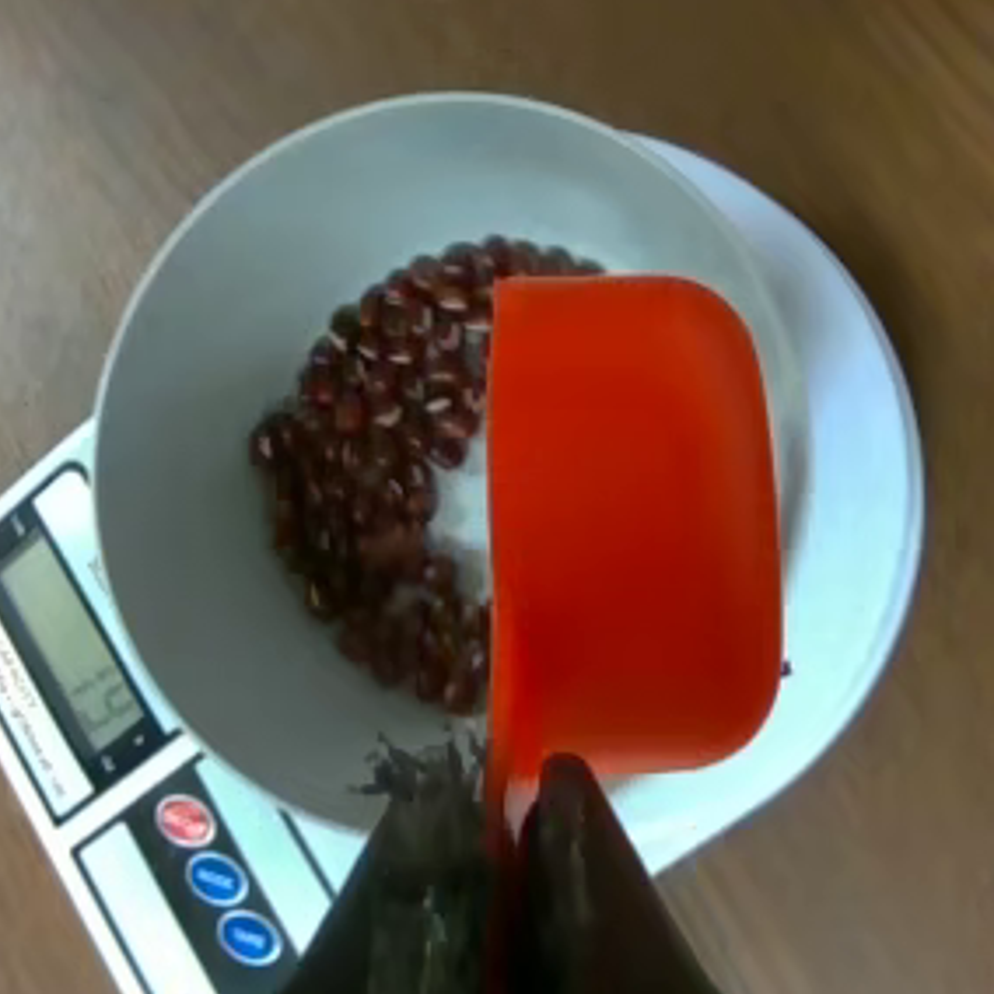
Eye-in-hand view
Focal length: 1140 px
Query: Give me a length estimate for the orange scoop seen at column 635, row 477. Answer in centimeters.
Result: Around 5.2 centimeters, longest side.
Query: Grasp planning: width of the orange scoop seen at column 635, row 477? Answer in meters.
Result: Approximately 0.030 meters.
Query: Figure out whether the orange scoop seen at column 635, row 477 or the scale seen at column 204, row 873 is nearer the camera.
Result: The orange scoop is in front.
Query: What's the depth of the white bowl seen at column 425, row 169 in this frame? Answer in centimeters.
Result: Somewhere near 20.7 centimeters.
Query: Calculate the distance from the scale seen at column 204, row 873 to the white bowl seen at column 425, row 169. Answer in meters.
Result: 0.163 meters or so.
